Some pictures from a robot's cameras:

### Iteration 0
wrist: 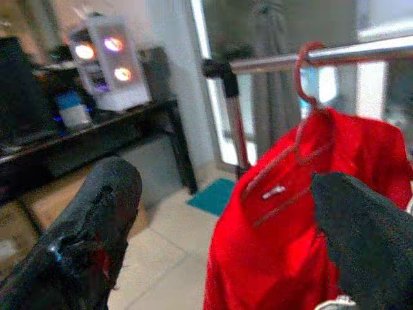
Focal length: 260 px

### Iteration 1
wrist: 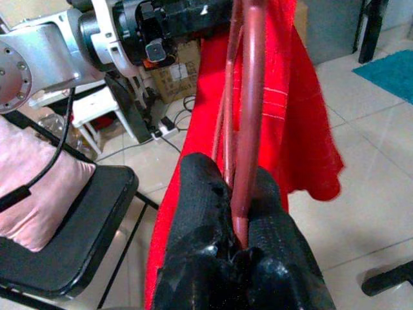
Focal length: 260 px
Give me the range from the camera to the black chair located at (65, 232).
71.4 cm
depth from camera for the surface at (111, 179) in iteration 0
7.9 cm
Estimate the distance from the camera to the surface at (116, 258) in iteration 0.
7.4 cm
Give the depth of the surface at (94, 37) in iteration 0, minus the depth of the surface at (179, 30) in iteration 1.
98.6 cm
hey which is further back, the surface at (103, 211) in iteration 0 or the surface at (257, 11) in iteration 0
the surface at (257, 11) in iteration 0
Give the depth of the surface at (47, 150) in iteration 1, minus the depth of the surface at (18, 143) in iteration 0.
-30.1 cm
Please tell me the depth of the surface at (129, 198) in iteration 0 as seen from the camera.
8.5 cm
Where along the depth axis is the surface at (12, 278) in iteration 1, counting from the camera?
67.0 cm
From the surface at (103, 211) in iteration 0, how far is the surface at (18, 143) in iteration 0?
120.0 cm
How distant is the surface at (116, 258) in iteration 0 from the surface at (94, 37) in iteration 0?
133.4 cm
